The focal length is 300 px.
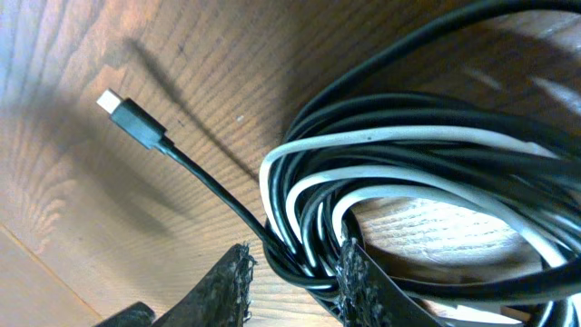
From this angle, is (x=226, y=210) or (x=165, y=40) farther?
(x=226, y=210)

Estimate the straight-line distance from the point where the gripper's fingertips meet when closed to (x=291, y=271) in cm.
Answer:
3.7

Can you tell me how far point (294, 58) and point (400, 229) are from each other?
7.4 centimetres

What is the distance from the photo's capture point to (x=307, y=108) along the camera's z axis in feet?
0.320

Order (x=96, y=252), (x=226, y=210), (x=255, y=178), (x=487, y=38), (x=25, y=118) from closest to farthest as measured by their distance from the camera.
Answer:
(x=487, y=38)
(x=255, y=178)
(x=226, y=210)
(x=25, y=118)
(x=96, y=252)

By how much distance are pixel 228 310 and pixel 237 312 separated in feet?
0.036

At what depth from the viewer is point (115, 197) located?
0.234 meters

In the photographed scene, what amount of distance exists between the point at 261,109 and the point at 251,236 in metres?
0.083

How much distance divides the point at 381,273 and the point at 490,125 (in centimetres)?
4.4

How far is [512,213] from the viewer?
74 mm

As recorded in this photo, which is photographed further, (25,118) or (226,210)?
(25,118)

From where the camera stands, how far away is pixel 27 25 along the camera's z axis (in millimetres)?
159

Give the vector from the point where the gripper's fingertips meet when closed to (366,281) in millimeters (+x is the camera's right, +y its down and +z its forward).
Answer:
(18, -7, -27)

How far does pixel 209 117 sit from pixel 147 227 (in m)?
0.151

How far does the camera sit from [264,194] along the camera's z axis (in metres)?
0.115

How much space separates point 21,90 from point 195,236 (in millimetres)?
164

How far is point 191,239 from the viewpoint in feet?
0.685

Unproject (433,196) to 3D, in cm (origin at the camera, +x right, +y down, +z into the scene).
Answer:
(4.1, 1.0, 8.3)

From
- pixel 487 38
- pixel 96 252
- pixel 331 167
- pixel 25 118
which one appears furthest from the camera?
pixel 96 252

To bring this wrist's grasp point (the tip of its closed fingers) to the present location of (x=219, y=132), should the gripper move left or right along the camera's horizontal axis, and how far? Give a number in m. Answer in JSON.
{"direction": "left", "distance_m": 0.030}

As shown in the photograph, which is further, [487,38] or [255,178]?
[255,178]

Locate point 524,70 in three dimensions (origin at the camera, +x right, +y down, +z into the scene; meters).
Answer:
(0.056, -0.022, 0.069)

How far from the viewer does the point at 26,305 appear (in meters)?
0.609

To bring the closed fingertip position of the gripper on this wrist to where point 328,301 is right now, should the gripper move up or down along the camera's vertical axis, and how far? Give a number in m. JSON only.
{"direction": "down", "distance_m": 0.029}

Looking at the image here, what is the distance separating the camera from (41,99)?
0.201 metres

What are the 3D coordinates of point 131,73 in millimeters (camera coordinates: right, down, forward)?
(-74, -42, 139)

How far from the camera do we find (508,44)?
0.068 meters
